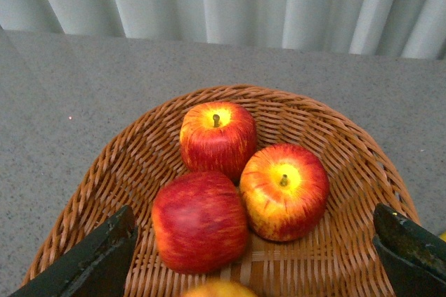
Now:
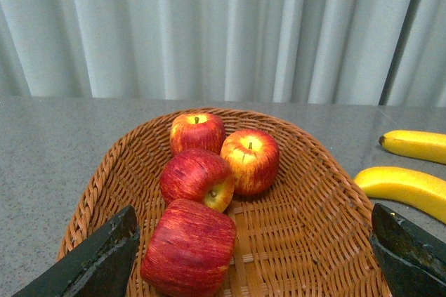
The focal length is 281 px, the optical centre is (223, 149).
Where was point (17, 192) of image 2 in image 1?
[22, 179]
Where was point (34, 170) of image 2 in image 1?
[43, 147]
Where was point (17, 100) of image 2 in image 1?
[50, 40]
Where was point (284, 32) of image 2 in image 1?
out of view
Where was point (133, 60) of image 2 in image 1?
out of view
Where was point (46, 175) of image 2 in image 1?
[54, 158]
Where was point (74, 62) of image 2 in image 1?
out of view
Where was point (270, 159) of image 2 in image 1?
[309, 213]
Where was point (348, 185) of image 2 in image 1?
out of view
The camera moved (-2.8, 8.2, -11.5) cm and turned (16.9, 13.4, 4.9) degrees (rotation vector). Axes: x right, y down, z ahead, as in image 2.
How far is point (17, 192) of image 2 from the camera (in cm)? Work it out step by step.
Match in image 1: (22, 179)
Lens distortion: small
Without the rotation = (22, 179) rotated by (-16.9, -13.4, -4.9) degrees = (-123, 317)
Disparity in x = -123 - 17 = -140 px
Pixels from centre = -123 - 223 = -346 px
Depth = (focal length * move right - pixels from centre * move ahead) / disparity = (281 * (-2.8) - (-346) * (-11.5)) / (-140) = (-786.8 - 3979) / (-140) = -4765.8 / (-140) = 34.0 cm
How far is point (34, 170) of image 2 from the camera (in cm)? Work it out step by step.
Match in image 1: (43, 147)
Lens distortion: small
Without the rotation = (43, 147) rotated by (-16.9, -13.4, -4.9) degrees = (-80, 265)
Disparity in x = -80 - 34 = -114 px
Pixels from centre = -80 - 223 = -303 px
Depth = (focal length * move right - pixels from centre * move ahead) / disparity = (281 * (-2.8) - (-303) * (-11.5)) / (-114) = (-786.8 - 3484.5) / (-114) = -4271.3 / (-114) = 37.5 cm
